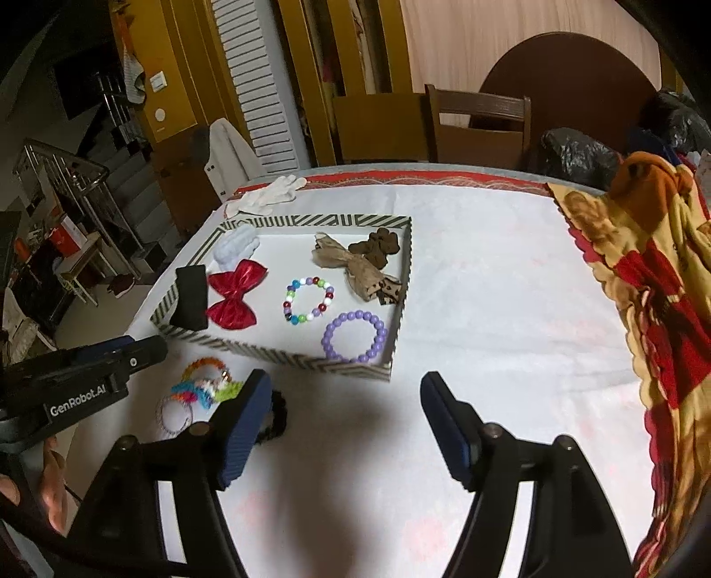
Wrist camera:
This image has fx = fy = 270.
Query: Can you tell me whether the spot at pixel (379, 154) or the spot at pixel (529, 246) is closer to the camera?
Result: the spot at pixel (529, 246)
Query: Can you tell me whether the spot at pixel (169, 389) or the spot at pixel (489, 404) is closer to the camera?
Result: the spot at pixel (489, 404)
Query: Can you tell me whether the spot at pixel (165, 146) or the spot at pixel (534, 139) is closer to the camera?
Result: the spot at pixel (534, 139)
Query: How far does the camera sit from the spot at pixel (550, 271)? Round it.
Result: approximately 30 cm
